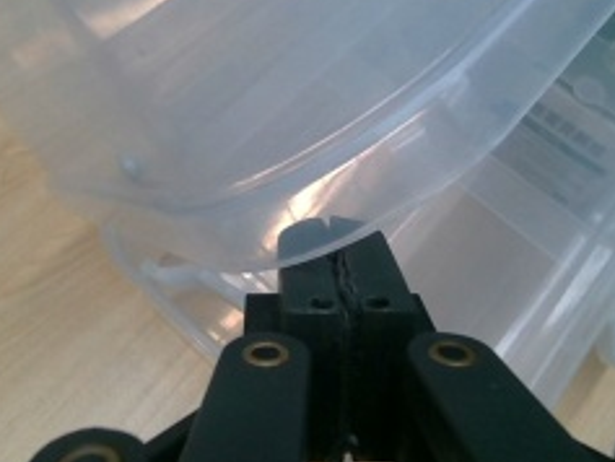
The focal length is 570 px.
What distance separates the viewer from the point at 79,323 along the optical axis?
0.300m

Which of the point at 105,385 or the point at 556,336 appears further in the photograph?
the point at 556,336

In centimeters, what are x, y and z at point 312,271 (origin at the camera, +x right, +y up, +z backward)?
(0.1, -0.7, -9.4)

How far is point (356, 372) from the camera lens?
8.3 centimetres

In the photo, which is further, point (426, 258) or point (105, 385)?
point (426, 258)

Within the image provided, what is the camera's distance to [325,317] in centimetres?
8.2

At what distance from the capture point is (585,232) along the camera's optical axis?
351mm

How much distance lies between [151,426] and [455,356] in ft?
0.802

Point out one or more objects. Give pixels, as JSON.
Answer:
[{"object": "raised lid", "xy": [289, 63]}]

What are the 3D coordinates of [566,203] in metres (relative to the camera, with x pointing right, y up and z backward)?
(0.159, 0.017, -0.358)

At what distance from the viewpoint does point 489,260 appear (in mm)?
342

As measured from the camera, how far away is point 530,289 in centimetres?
33.7

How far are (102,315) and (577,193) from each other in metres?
0.294

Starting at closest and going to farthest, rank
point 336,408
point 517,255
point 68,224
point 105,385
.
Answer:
point 336,408
point 105,385
point 68,224
point 517,255

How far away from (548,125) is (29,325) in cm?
33.9

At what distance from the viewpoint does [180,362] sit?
0.299 metres

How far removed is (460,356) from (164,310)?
0.254 m

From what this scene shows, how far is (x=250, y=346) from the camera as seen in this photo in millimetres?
77
